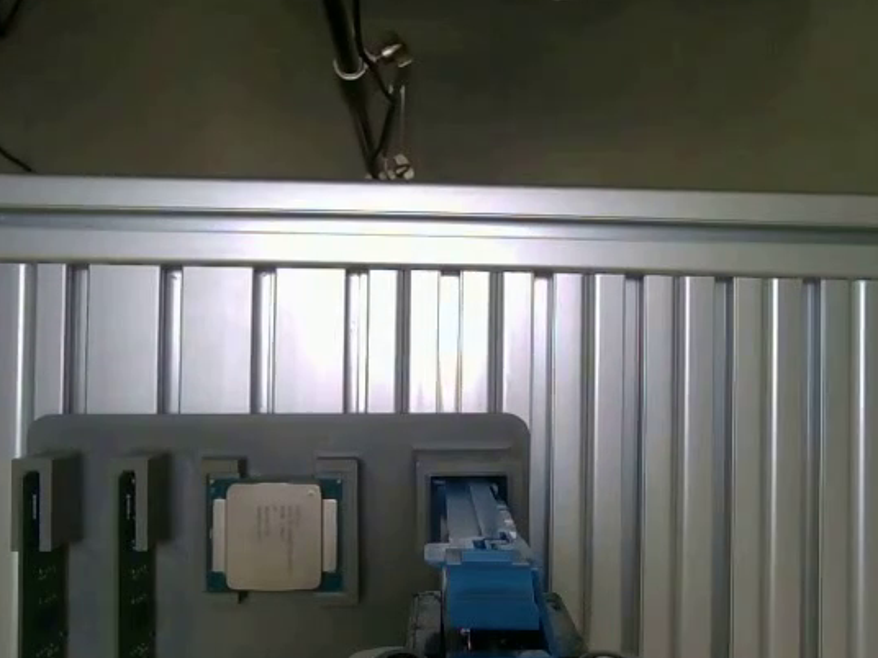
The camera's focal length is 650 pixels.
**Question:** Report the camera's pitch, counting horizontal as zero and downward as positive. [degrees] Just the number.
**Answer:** 85

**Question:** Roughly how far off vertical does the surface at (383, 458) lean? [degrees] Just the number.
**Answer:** 88

